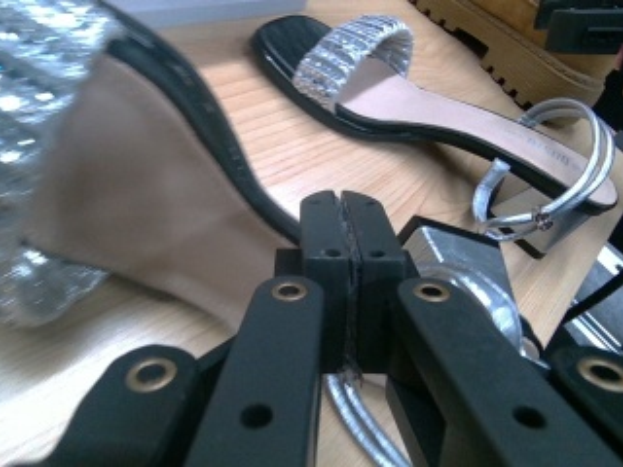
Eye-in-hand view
How far away from the viewer does the silver ankle strap at column 370, row 429 sit in cm? Just the number. 16.7
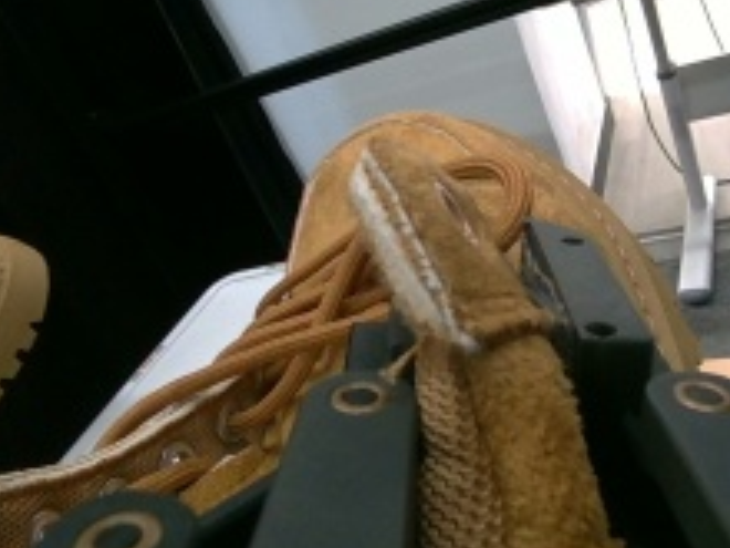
How far away from the viewer does the spot at column 21, row 18 sit in cm? Just the number. 138.6
